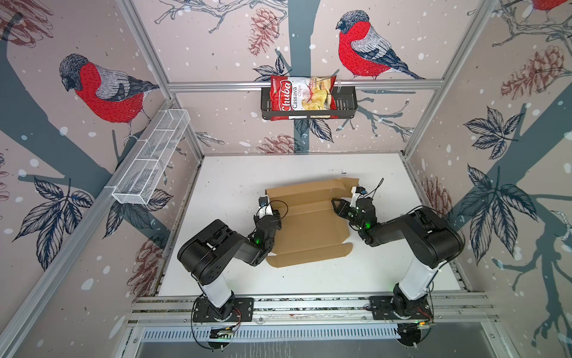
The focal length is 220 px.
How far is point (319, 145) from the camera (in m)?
1.234
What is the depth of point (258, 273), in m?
0.837
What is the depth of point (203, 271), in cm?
45.5
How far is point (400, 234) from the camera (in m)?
0.587
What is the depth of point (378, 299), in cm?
76.4
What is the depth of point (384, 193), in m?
1.068
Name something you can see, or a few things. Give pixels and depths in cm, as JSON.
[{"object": "aluminium mounting rail", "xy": [307, 308], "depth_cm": 76.1}]
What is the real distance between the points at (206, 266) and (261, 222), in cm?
27.4
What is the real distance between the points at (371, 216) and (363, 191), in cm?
13.1
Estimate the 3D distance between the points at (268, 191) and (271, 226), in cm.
18.2
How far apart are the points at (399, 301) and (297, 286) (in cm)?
34.1
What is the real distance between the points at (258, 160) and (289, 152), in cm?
18.9
